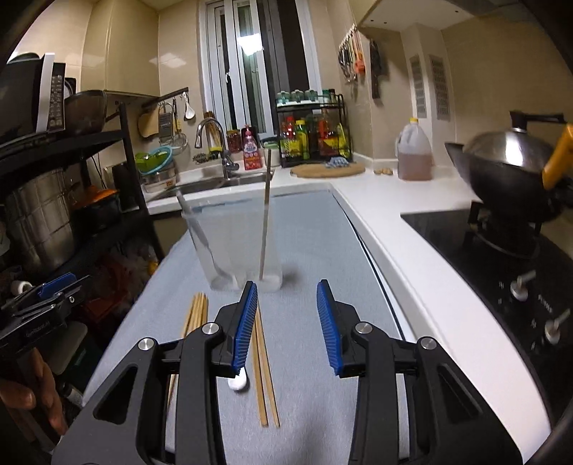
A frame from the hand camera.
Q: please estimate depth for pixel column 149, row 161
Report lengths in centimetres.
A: 106.2 cm.
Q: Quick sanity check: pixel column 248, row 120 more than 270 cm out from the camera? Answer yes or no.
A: No.
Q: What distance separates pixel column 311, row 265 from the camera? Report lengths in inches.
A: 16.6 in.
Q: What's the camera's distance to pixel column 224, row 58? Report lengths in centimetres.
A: 111.5 cm.
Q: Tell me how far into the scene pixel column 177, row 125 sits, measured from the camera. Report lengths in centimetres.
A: 120.2 cm.
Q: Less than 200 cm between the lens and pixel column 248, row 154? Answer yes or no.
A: Yes.
